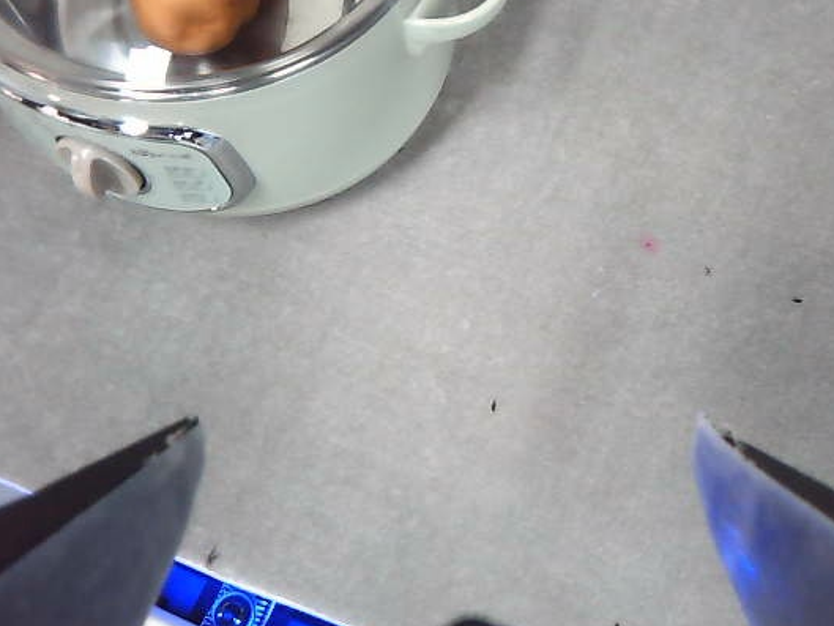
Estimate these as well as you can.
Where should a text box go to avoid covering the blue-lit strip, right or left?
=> right
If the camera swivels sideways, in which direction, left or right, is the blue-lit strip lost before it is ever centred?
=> right
